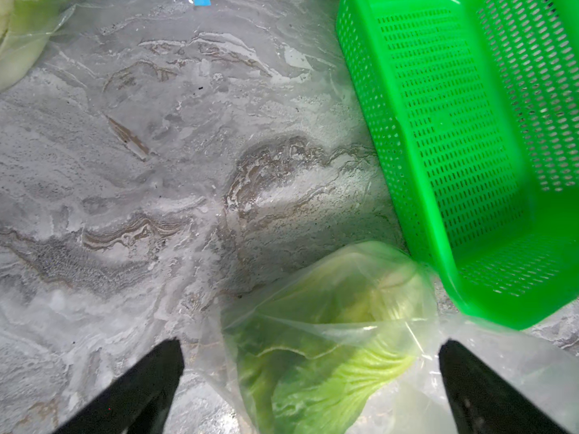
How far in front of the tool tip does the bagged cabbage near <327, 335> sit along the gripper's axis, ignoring sideways offset? In cm, please. Just the number. 7.2
What is the lateral distance, with direction, from the gripper tips to the bagged cabbage near <327, 335>? In cm, please. Just the number. Positive means right. 1.1
